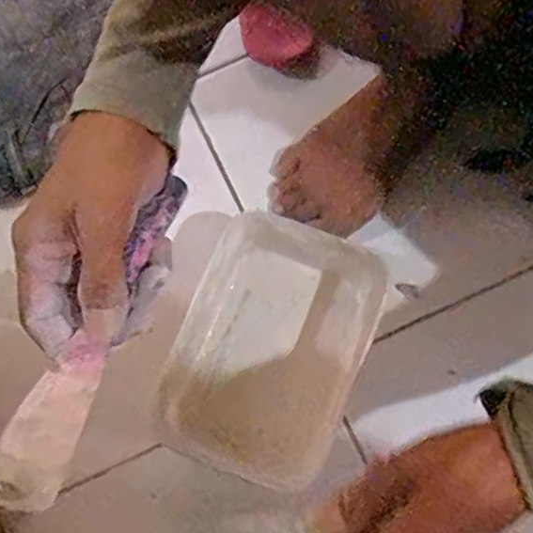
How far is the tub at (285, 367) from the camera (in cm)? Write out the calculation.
Opposite edges: (314, 228), (220, 470)
Physical size ≈ 21.4 cm
Size in the image = √((314 - 220)² + (470 - 228)²) = 260 px
Focal length ≈ 640 px
Distance from the camera = focal length · physical size / size in the image = 640 · 21.4 / 260 = 52.7 cm
